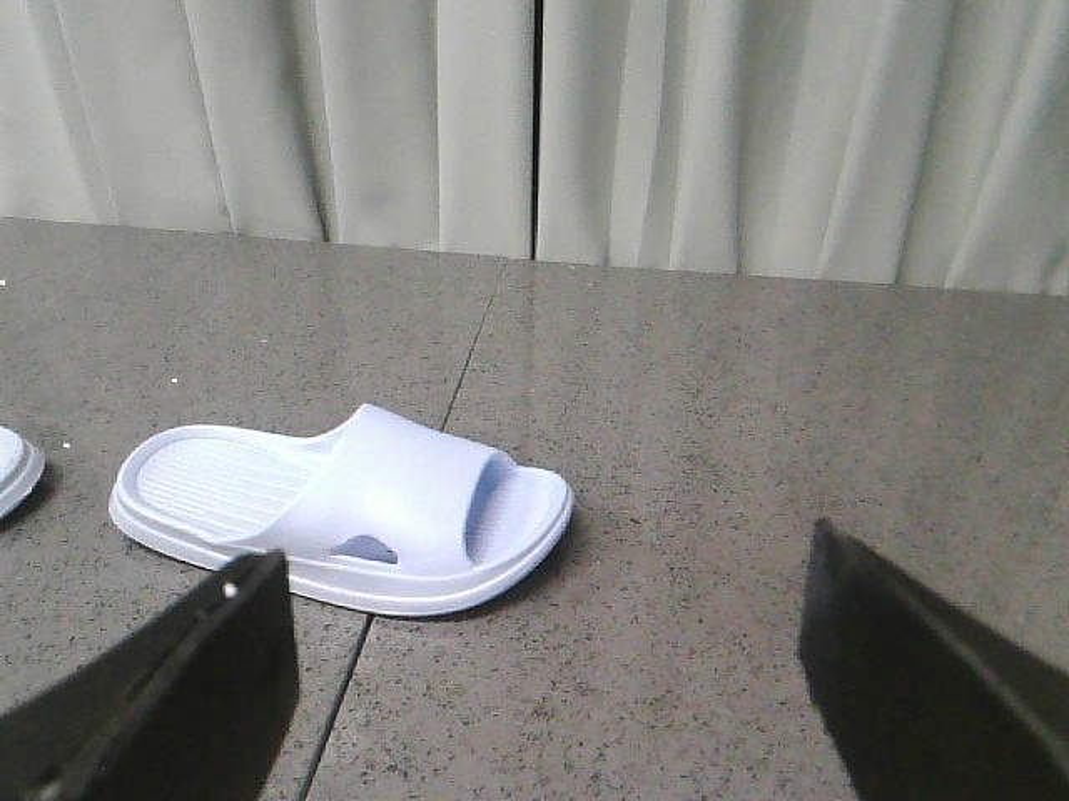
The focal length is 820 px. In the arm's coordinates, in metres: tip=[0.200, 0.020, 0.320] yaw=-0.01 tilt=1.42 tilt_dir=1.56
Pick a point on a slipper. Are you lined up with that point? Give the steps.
Slipper: at (395, 516)
Spot straight below the gripper: below the image
Gap right in the image ≈ -0.070 m
Gap up in the image ≈ 0.227 m
Image right, in the arm's axes = (cos(yaw), sin(yaw)) = (cos(-0.01), sin(-0.01)) = (1.000, -0.010)
Image up, in the arm's axes = (-sin(yaw), cos(yaw)) = (0.010, 1.000)
Move = gap right × image right + gap up × image up = -0.070 × (1.000, -0.010) + 0.227 × (0.010, 1.000) = (-0.068, 0.228) m
Goal = tip + move = (0.200, 0.020) + (-0.068, 0.228) = (0.132, 0.248) m
Length of the move = √((-0.068)² + 0.228²) = 0.238 m
Lined up (within 0.02 m)? 0.238 ≥ 0.02, so no
